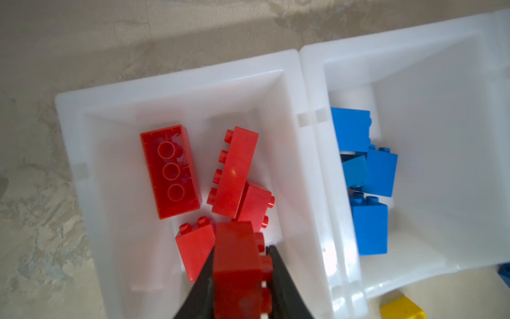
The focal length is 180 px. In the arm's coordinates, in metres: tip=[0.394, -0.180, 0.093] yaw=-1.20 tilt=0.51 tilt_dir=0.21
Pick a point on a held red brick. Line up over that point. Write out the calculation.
Held red brick: at (237, 276)
Where the gripper would land: (245, 258)
Error right in the image ≈ -0.006 m
Error up in the image ≈ 0.008 m (measured parallel to the ground, though from here the point appears below the landing spot)
Image right, in the arm's axes = (cos(yaw), sin(yaw)) = (cos(-1.20), sin(-1.20)) = (0.362, -0.932)
Image up, in the arm's axes = (-sin(yaw), cos(yaw)) = (0.932, 0.362)
Move = error right · image right + error up · image up = -0.006 · (0.362, -0.932) + 0.008 · (0.932, 0.362) = (0.005, 0.008) m
New position = tip + move = (0.394, -0.180) + (0.005, 0.008) = (0.399, -0.172) m
Distance to move = √(0.005² + 0.008²) = 0.009 m
Lined up already (within 0.02 m)? 0.009 < 0.02, so yes
